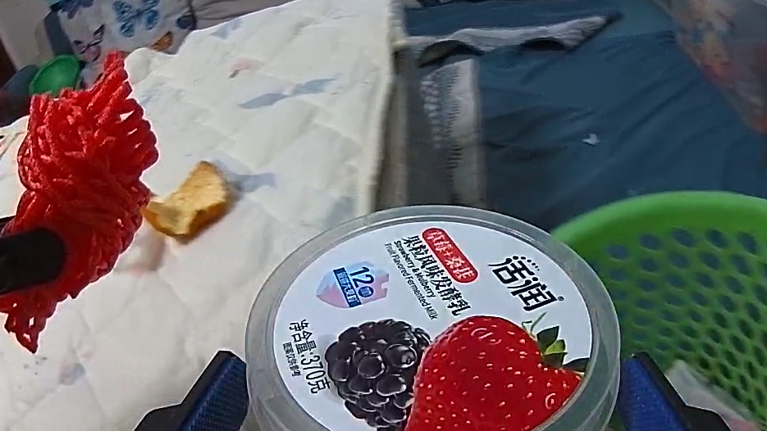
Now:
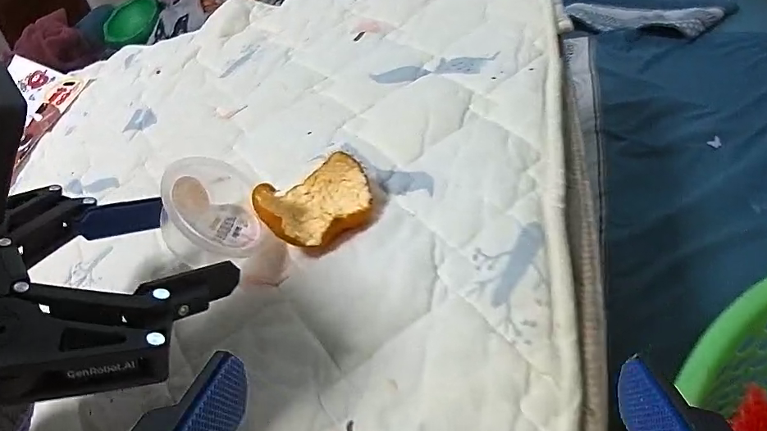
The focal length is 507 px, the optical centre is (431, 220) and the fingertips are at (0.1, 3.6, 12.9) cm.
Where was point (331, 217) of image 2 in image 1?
[195, 212]
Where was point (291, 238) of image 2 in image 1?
[165, 229]
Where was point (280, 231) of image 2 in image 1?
[158, 225]
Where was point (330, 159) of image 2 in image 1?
[197, 169]
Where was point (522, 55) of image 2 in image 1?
[359, 72]
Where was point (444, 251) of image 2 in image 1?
[277, 227]
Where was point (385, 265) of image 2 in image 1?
[234, 243]
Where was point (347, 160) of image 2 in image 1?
[209, 168]
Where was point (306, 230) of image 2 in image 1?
[178, 224]
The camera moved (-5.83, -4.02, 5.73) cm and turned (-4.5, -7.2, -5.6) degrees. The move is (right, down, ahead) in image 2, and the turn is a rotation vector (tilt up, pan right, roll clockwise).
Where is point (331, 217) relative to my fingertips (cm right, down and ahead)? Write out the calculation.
Match in image 1: (195, 212)
Lens distortion: large, but it mostly cancels out here
Without the rotation = (195, 212) rotated by (4.5, 7.2, 5.6) degrees = (271, 154)
Disparity in y = 154 − 217 = -63 px
Pixels from centre = 154 − 220 = -66 px
Depth = (focal length × move down − pixels from centre × move ahead) ÷ disparity = (507 × (-4.02) − (-66) × 5.73) ÷ (-63) = (-2038.14 − (-378.18)) ÷ (-63) = -1659.96 ÷ (-63) = 26.3 cm
Right of the camera = (x − centre x) × depth ÷ focal length = (331 − 431) × 26.3 ÷ 507 = -5.2 cm
Down from the camera = (y − centre y) × depth ÷ focal length = (217 − 220) × 26.3 ÷ 507 = -0.2 cm
Offset = (right, down, depth) − fingertips = (-5.2, -0.2, 26.3) − (0.1, 3.6, 12.9) = (-5.3, -3.8, 13.4) cm
Between the fingers? no
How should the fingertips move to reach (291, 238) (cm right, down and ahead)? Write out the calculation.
Match in image 1: (165, 229)
Lens distortion: large, but it mostly cancels out here
Without the rotation = (165, 229) rotated by (4.5, 7.2, 5.6) degrees = (243, 168)
Disparity in y = 168 − 238 = -70 px
Pixels from centre = 168 − 220 = -52 px
Depth = (focal length × move down − pixels from centre × move ahead) ÷ disparity = (507 × (-4.02) − (-52) × 5.73) ÷ (-70) = (-2038.14 − (-297.96)) ÷ (-70) = -1740.18 ÷ (-70) = 24.9 cm
Right of the camera ≈ -7.1 cm
Down from the camera ≈ 0.9 cm
Offset = (right, down, depth) − fingertips = (-7.1, 0.9, 24.9) − (0.1, 3.6, 12.9) = (-7.2, -2.7, 12.0) cm
Between the fingers? no
